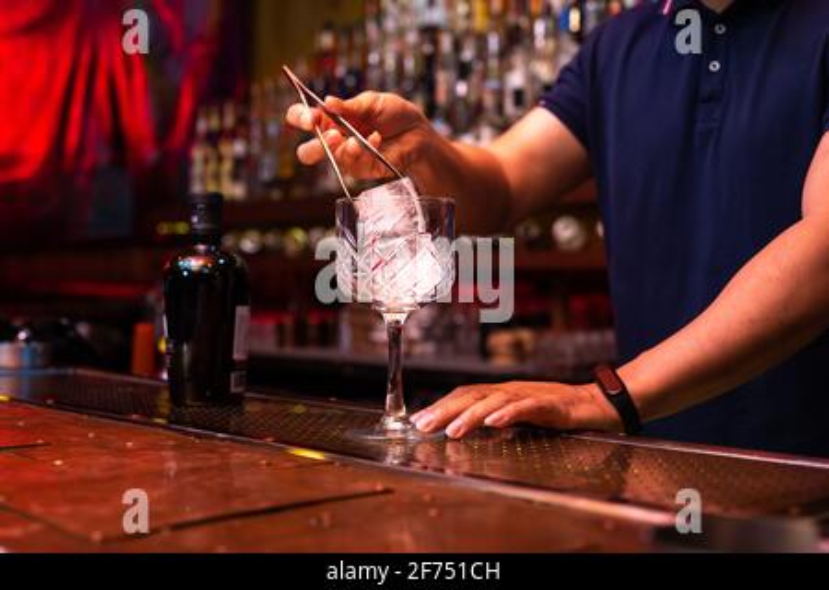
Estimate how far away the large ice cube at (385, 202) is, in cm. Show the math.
Opposite edges: (354, 204), (420, 204)
True span ~ 7.1 cm
Span in pixels = 420 - 354 = 66 px
Focal length ~ 1130 px
Distance = focal length * true span / span in pixels = 1130 * 7.1 / 66 = 121.6 cm
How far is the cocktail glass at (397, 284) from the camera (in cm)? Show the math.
Opposite edges: (395, 181), (395, 438)
True span ~ 27.9 cm
Span in pixels = 438 - 181 = 257 px
Distance = focal length * true span / span in pixels = 1130 * 27.9 / 257 = 122.7 cm
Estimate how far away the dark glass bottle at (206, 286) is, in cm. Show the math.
Opposite edges: (205, 193), (205, 405)
True span ~ 27.6 cm
Span in pixels = 405 - 193 = 212 px
Distance = focal length * true span / span in pixels = 1130 * 27.6 / 212 = 147.1 cm
